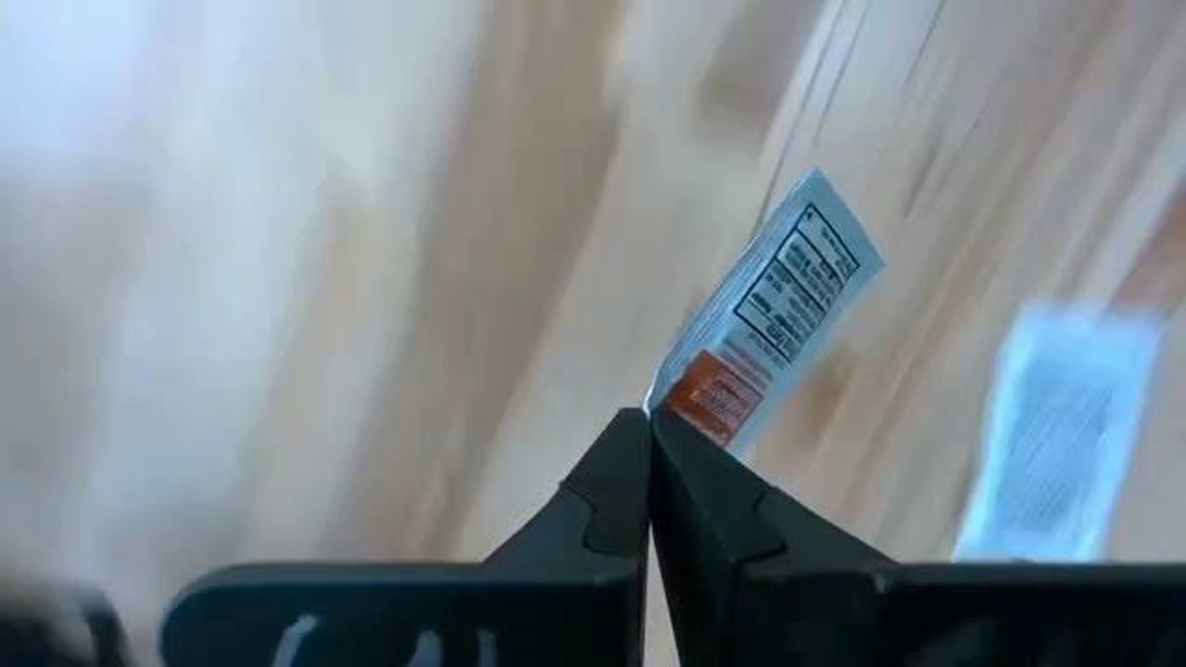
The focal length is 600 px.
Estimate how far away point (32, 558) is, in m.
0.187
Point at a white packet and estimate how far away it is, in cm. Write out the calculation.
Pixel: (1077, 354)
Endpoints: (987, 422), (1129, 455)
Apparent span = sqrt((1129 - 987)^2 + (455 - 422)^2) = 146 px
Real span ≈ 3.3 cm
Distance = focal length * real span / apparent span = 600 * 3.3 / 146 = 13.6 cm
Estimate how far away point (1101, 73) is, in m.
0.131
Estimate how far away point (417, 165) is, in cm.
15.4
